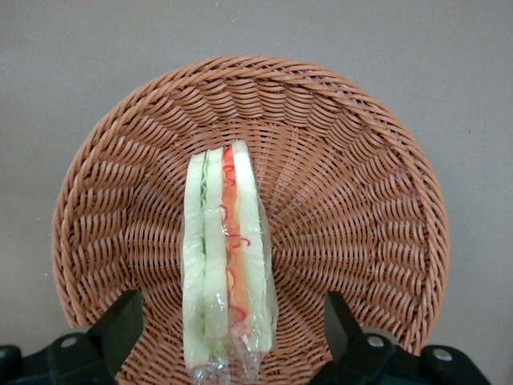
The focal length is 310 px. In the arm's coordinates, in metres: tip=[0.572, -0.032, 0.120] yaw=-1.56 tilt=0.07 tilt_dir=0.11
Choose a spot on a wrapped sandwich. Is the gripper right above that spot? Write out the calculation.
Wrapped sandwich: pixel (225, 265)
Going straight down, the gripper lands at: (236, 293)
Offset right in the image ~ -0.007 m
Offset up in the image ~ 0.012 m
Image right, in the arm's axes = (cos(yaw), sin(yaw)) = (cos(-1.56), sin(-1.56)) = (0.011, -1.000)
Image up, in the arm's axes = (-sin(yaw), cos(yaw)) = (1.000, 0.011)
Move = offset right * image right + offset up * image up = -0.007 * (0.011, -1.000) + 0.012 * (1.000, 0.011) = (0.012, 0.007) m
Goal = tip + move = (0.572, -0.032) + (0.012, 0.007) = (0.584, -0.025) m
Distance to move = sqrt(0.012**2 + 0.007**2) = 0.014 m
Lined up (within 0.02 m)? 0.014 < 0.02, so yes
